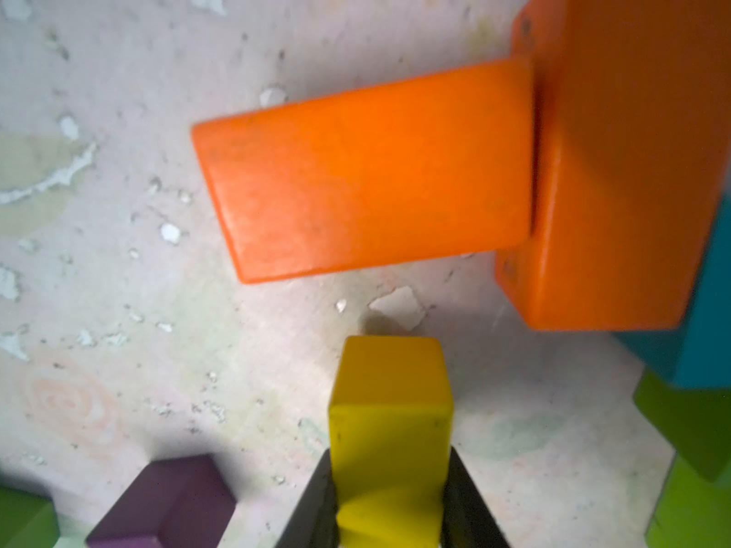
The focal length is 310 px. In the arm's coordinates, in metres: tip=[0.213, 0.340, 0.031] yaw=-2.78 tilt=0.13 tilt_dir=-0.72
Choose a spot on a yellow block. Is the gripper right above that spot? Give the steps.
Yellow block: at (390, 407)
Spot straight below the gripper: (380, 455)
Gap right in the image: about 0.003 m
Gap up in the image: about 0.034 m
Image right, in the arm's axes = (cos(yaw), sin(yaw)) = (cos(-2.78), sin(-2.78)) = (-0.935, -0.354)
Image up, in the arm's axes = (-sin(yaw), cos(yaw)) = (0.354, -0.935)
Move = gap right * image right + gap up * image up = 0.003 * (-0.935, -0.354) + 0.034 * (0.354, -0.935) = (0.009, -0.033) m
Target = tip + move = (0.213, 0.340) + (0.009, -0.033) = (0.222, 0.307) m
Distance to move = sqrt(0.009^2 + (-0.033)^2) = 0.034 m
Lined up (within 0.02 m)? 0.034 >= 0.02, so no
